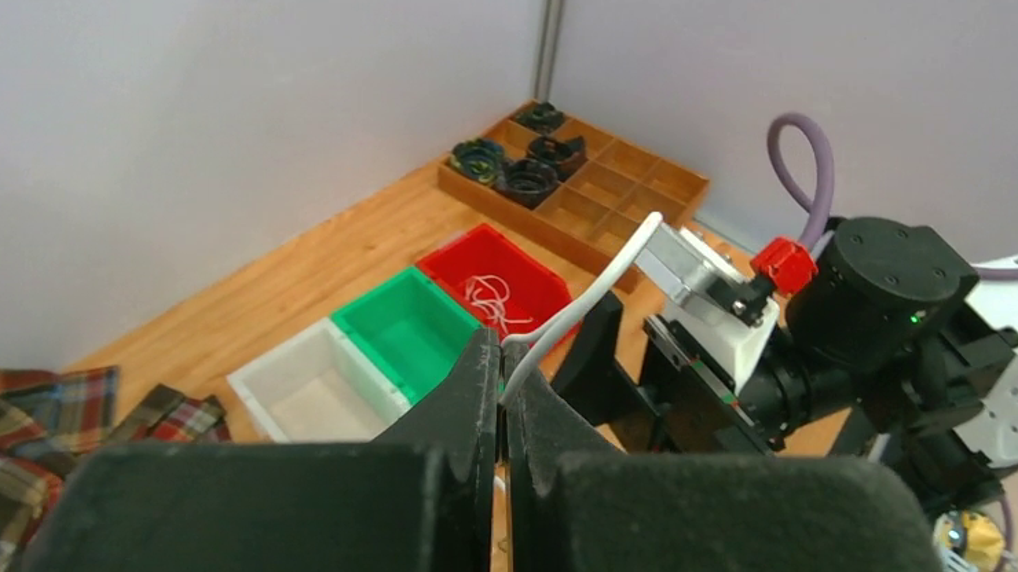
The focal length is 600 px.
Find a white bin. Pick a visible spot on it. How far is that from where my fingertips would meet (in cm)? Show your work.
Where the fingertips would meet: pixel (501, 346), depth ≈ 14.9 cm
White bin: pixel (317, 396), depth ≈ 67.3 cm
Ahead = object depth - fingertip depth = 67.3 - 14.9 = 52.4 cm
Right of the fingertips ≈ -21.2 cm
Down from the fingertips ≈ 12.2 cm
Straight-line distance = √(ahead² + right² + down²) = √(52.4² + (-21.2)² + 12.2²) = 57.8 cm
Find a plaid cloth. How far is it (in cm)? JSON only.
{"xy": [10, 421], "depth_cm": 59.0}
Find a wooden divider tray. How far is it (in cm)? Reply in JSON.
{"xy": [629, 183], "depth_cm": 92.5}
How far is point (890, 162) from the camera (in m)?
0.783
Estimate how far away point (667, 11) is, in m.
0.875
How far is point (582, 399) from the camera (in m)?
0.349
